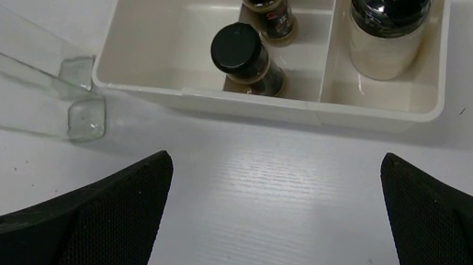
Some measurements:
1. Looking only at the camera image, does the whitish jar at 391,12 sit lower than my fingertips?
No
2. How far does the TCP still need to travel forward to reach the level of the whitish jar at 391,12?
Around 13.3 cm
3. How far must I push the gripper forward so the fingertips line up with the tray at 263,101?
Around 10.6 cm
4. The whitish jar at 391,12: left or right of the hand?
Right
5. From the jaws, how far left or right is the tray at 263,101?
Left by 1.5 cm
